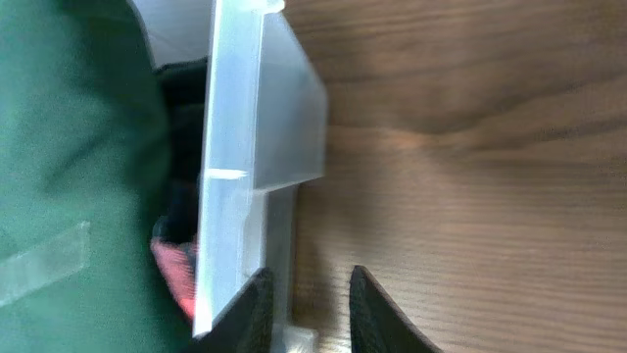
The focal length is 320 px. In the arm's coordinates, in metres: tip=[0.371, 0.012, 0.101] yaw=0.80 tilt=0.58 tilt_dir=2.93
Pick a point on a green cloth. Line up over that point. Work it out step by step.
Green cloth: pixel (85, 148)
Going straight down, the gripper lands at: (369, 239)
Error right in the picture ≈ -0.060 m
Error up in the picture ≈ 0.042 m
Picture right, in the arm's axes = (cos(yaw), sin(yaw)) = (cos(0.80), sin(0.80)) = (0.697, 0.717)
Picture up, in the arm's axes = (-sin(yaw), cos(yaw)) = (-0.717, 0.697)
Move = error right * picture right + error up * picture up = -0.060 * (0.697, 0.717) + 0.042 * (-0.717, 0.697) = (-0.072, -0.014) m
New position = tip + move = (0.371, 0.012) + (-0.072, -0.014) = (0.299, -0.002) m
Length of the move = sqrt((-0.072)^2 + (-0.014)^2) = 0.073 m
Lined up before moving (within 0.02 m)? 0.073 >= 0.02, so no
